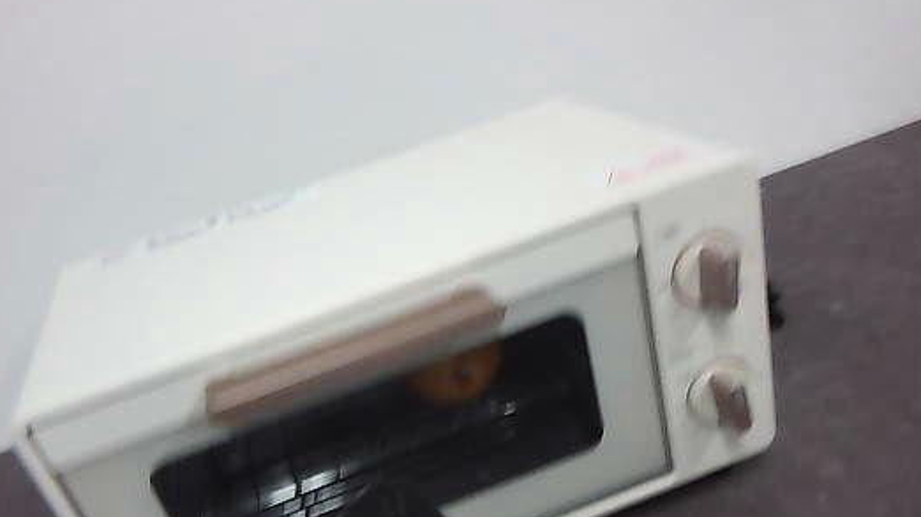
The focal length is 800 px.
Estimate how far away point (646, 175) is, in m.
0.38
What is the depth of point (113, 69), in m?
0.67
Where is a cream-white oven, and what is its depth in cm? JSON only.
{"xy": [505, 320], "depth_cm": 38.2}
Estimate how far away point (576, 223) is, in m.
0.37
